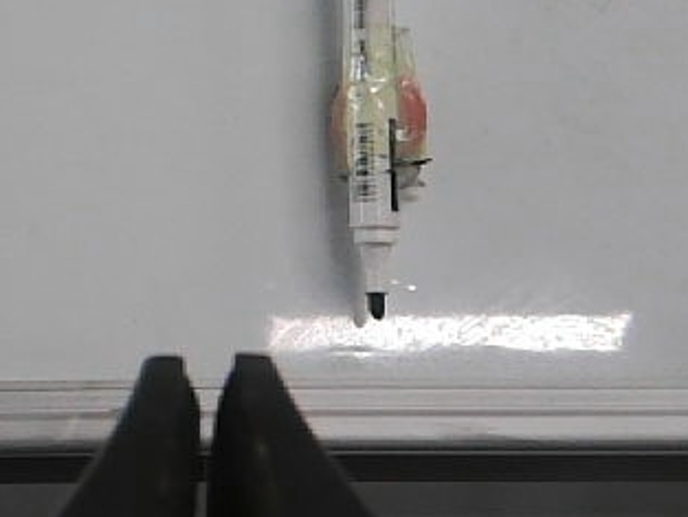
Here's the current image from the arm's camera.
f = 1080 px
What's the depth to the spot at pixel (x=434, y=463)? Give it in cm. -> The depth is 33.9 centimeters.
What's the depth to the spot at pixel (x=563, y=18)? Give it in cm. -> 36.1 centimeters or so.
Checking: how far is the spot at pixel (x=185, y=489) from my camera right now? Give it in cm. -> Somewhere near 8.9 centimeters.
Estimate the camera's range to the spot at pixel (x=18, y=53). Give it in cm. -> Depth: 33.4 centimeters.
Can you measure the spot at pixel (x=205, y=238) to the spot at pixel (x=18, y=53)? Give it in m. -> Close to 0.085 meters.
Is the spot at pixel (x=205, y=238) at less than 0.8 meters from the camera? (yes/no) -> Yes
